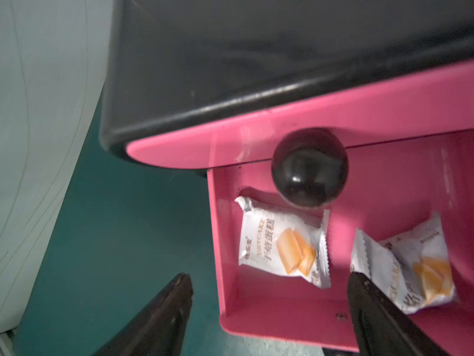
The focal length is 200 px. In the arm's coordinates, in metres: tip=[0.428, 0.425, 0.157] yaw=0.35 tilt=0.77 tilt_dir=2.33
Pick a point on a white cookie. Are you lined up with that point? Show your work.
White cookie: at (283, 246)
Going straight down, the gripper lands at: (289, 268)
Gap right in the image ≈ -0.004 m
Gap up in the image ≈ 0.013 m
Image right, in the arm's axes = (cos(yaw), sin(yaw)) = (cos(0.35), sin(0.35)) = (0.939, 0.343)
Image up, in the arm's axes = (-sin(yaw), cos(yaw)) = (-0.343, 0.939)
Move = gap right × image right + gap up × image up = -0.004 × (0.939, 0.343) + 0.013 × (-0.343, 0.939) = (-0.008, 0.011) m
New position = tip + move = (0.428, 0.425) + (-0.008, 0.011) = (0.420, 0.436) m
Length of the move = √((-0.008)² + 0.011²) = 0.014 m
Lined up (within 0.02 m)? 0.014 < 0.02, so yes
